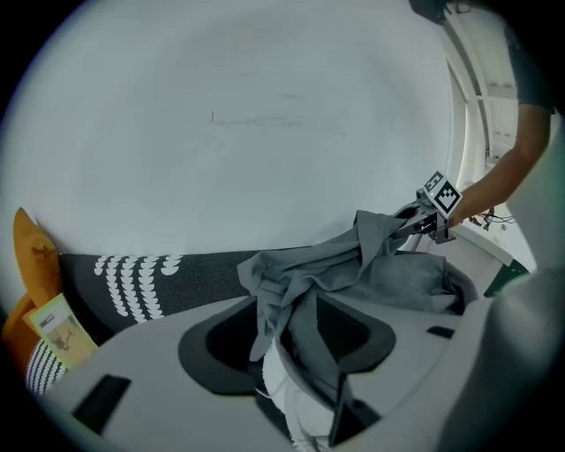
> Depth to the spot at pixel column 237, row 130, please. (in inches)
around 9.7 inches
